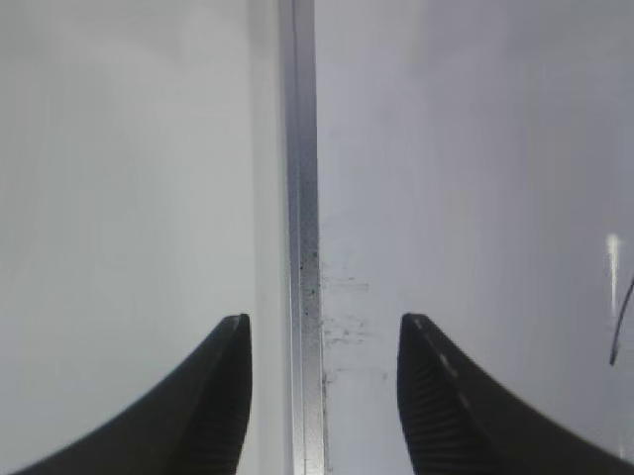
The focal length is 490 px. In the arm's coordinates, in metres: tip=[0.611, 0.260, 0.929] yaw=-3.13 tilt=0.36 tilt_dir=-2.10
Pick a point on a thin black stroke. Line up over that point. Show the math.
Thin black stroke: at (626, 301)
Where the gripper would land: (271, 265)
Offset right in the picture ≈ 0.216 m
Offset up in the picture ≈ -0.027 m
Picture right, in the arm's axes = (cos(yaw), sin(yaw)) = (cos(-3.13), sin(-3.13)) = (-1.000, -0.012)
Picture up, in the arm's axes = (-sin(yaw), cos(yaw)) = (0.012, -1.000)
Move = offset right × picture right + offset up × picture up = 0.216 × (-1.000, -0.012) + (-0.027) × (0.012, -1.000) = (-0.216, 0.024) m
New position = tip + move = (0.611, 0.260) + (-0.216, 0.024) = (0.395, 0.284) m
Distance to move = √((-0.216)² + 0.024²) = 0.217 m
Lined up to begin with (within 0.02 m)? 0.217 ≥ 0.02, so no
